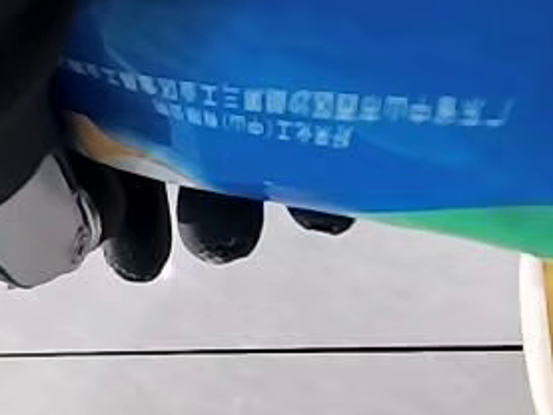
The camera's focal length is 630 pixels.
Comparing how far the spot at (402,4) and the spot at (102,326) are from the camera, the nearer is the spot at (402,4).
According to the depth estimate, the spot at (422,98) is 2.9 in from the camera.
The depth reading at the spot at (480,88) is 2.8 in.
